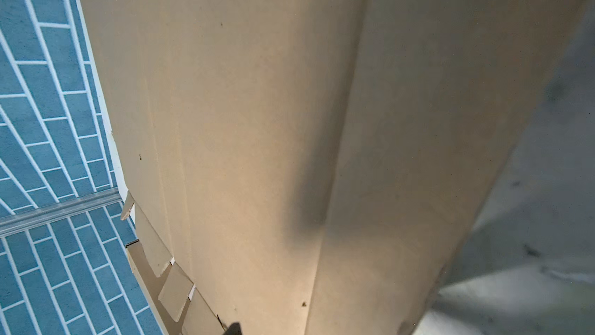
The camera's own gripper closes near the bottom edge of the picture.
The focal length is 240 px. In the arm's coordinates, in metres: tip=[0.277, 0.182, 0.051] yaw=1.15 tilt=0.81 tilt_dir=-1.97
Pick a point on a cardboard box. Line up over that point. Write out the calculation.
Cardboard box: pixel (320, 109)
Where the gripper would land: (332, 310)
Gap right in the image: about -0.017 m
Gap up in the image: about 0.075 m
Image right, in the arm's axes = (cos(yaw), sin(yaw)) = (cos(1.15), sin(1.15)) = (0.408, 0.913)
Image up, in the arm's axes = (-sin(yaw), cos(yaw)) = (-0.913, 0.408)
Move = gap right * image right + gap up * image up = -0.017 * (0.408, 0.913) + 0.075 * (-0.913, 0.408) = (-0.075, 0.015) m
Goal = tip + move = (0.277, 0.182) + (-0.075, 0.015) = (0.202, 0.197) m
Distance to move = sqrt((-0.075)^2 + 0.015^2) = 0.076 m
Already lined up (within 0.02 m)? 0.076 >= 0.02, so no
